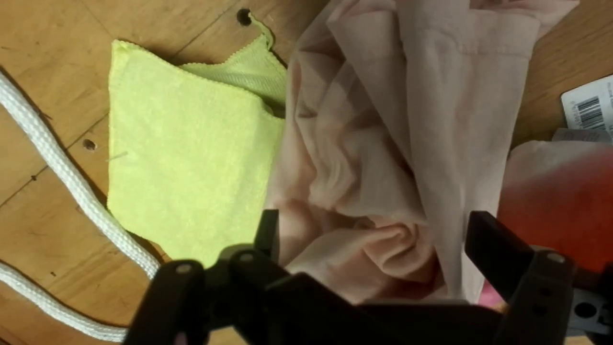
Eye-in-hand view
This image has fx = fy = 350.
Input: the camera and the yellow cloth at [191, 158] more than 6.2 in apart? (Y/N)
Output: Y
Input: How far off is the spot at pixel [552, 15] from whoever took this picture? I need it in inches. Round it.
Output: Roughly 7 in
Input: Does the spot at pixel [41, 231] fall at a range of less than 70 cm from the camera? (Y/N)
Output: Y
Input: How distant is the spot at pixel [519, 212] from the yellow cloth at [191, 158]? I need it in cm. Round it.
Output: Roughly 19 cm
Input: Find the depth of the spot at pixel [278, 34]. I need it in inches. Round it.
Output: Roughly 8 in
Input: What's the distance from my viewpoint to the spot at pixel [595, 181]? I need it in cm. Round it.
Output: Roughly 17 cm
